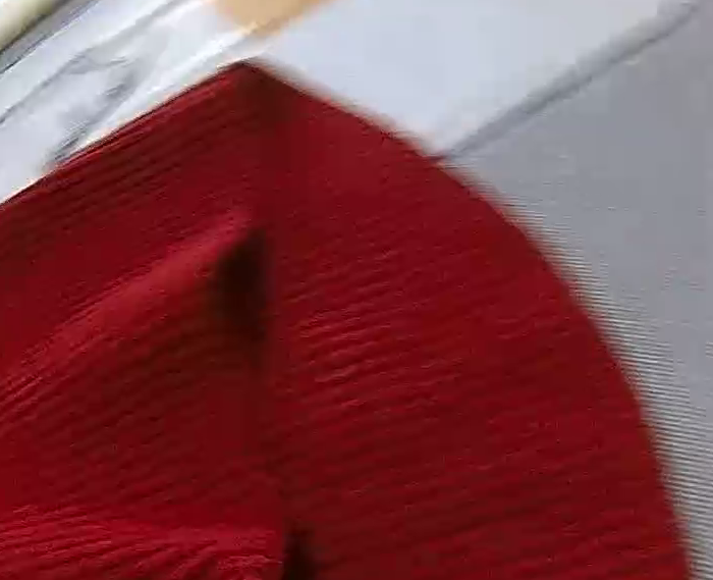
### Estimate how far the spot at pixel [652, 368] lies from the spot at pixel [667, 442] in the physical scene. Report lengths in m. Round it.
Looks like 0.02 meters.

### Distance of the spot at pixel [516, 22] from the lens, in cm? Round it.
Estimated at 30 centimeters.

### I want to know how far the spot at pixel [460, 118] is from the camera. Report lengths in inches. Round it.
I'd say 11 inches.

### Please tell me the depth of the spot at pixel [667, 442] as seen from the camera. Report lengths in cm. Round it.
Its depth is about 18 centimeters.

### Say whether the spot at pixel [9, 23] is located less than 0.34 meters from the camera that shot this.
nope

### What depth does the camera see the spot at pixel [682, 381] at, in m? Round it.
Maybe 0.19 meters.

